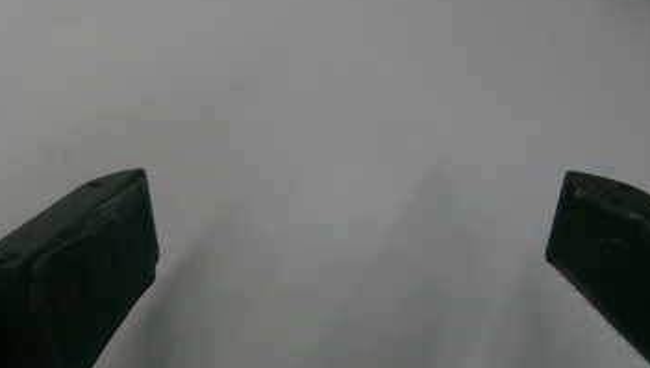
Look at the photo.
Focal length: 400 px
From where the picture was taken, the spot at (65, 167) is about twelve centimetres away.
From the lens, the spot at (10, 224) is about eleven centimetres away.
The depth at the spot at (510, 176) is fourteen centimetres.
The camera is separated from the spot at (302, 163) by thirteen centimetres.
From the camera's viewpoint, the farther of the spot at (547, 73) and the spot at (449, 237) is the spot at (547, 73).
The Euclidean distance from the spot at (510, 176) to the spot at (65, 167) measures fifteen centimetres.
Going straight from the spot at (547, 73) to the spot at (247, 270) covers fifteen centimetres.
